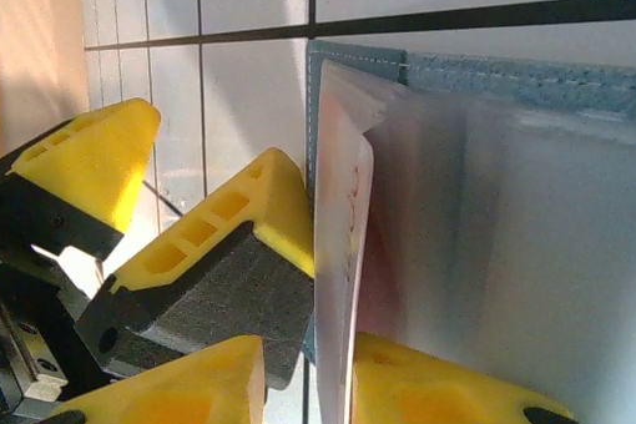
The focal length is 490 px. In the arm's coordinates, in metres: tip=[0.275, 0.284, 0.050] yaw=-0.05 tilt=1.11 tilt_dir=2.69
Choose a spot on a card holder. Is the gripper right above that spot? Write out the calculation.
Card holder: at (539, 82)
Spot straight below the gripper: (449, 317)
Offset right in the image ≈ 0.025 m
Offset up in the image ≈ 0.050 m
Image right, in the arm's axes = (cos(yaw), sin(yaw)) = (cos(-0.05), sin(-0.05)) = (0.999, -0.050)
Image up, in the arm's axes = (-sin(yaw), cos(yaw)) = (0.050, 0.999)
Move = offset right × image right + offset up × image up = 0.025 × (0.999, -0.050) + 0.050 × (0.050, 0.999) = (0.027, 0.049) m
Goal = tip + move = (0.275, 0.284) + (0.027, 0.049) = (0.302, 0.333) m
Distance to move = √(0.027² + 0.049²) = 0.056 m
Lined up (within 0.02 m)? 0.056 ≥ 0.02, so no
